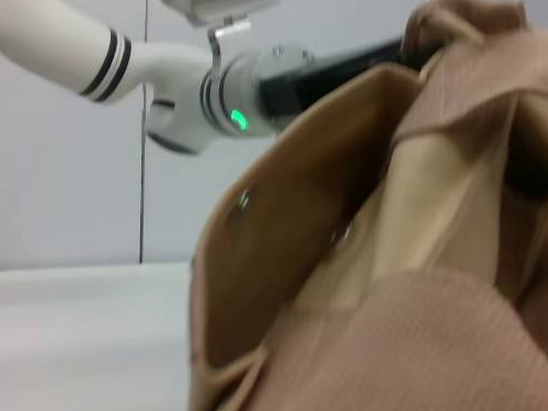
Estimate the camera's range to the surface at (172, 26). Measure in cm. Answer: 86.0
Estimate depth: the surface at (133, 166). Measure in cm. Answer: 89.3
How far does the surface at (265, 21) sit from the surface at (242, 162) (cm)? Answer: 19.6
How do the surface at (72, 47) and the surface at (242, 162) compare, which is closer to the camera? Answer: surface at (72, 47)
camera to the surface at (265, 21) distance pls
Measure in cm. Answer: 89.3
Report the depth value at the surface at (54, 277). Measure in cm. Answer: 88.1
What depth does the camera see the surface at (4, 181) at (cm)? Answer: 85.2
